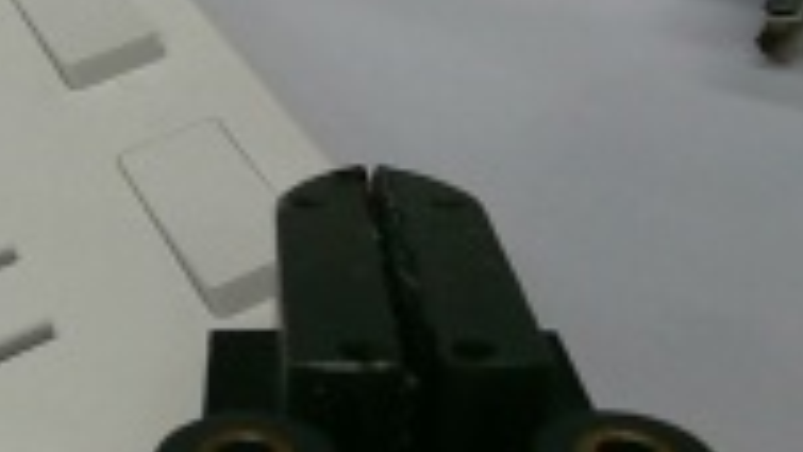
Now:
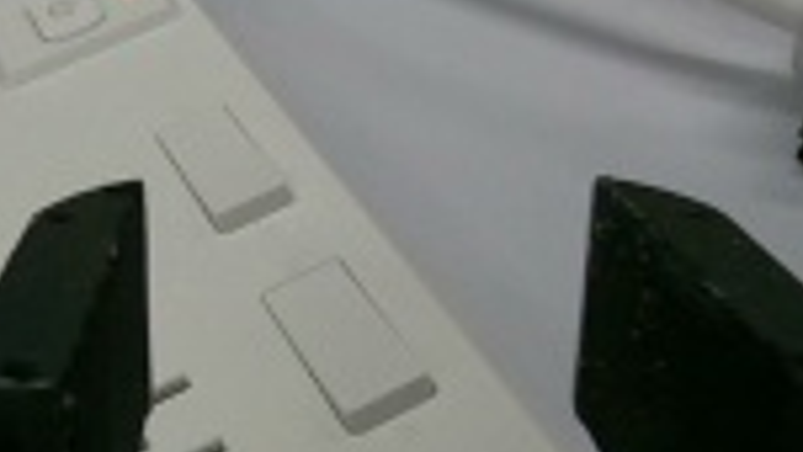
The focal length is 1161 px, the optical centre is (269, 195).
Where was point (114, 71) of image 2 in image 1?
out of view
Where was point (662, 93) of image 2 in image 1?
out of view
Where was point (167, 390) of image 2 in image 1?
out of view
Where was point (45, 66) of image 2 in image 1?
out of view
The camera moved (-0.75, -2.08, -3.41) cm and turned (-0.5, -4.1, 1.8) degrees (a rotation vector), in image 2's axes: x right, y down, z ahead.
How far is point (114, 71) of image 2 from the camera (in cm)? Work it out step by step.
Same point in image 1: out of view, so can't triangulate
Estimated depth ≈ 22.2 cm
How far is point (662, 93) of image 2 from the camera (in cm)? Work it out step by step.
Same point in image 1: out of view, so can't triangulate
Estimated depth ≈ 22.9 cm
